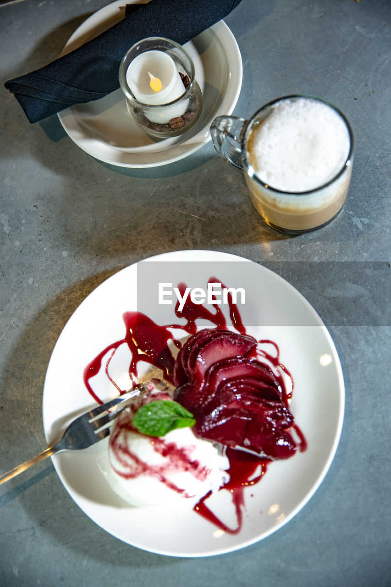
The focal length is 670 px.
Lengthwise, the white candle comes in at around 5.2 cm.
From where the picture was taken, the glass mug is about 42.6 cm away.
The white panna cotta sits 44.7 cm from the camera.
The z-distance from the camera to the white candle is 47.9 cm.
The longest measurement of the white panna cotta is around 8.2 cm.
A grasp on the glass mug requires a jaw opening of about 7.9 cm.
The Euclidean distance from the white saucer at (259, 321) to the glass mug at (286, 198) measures 10.0 cm.
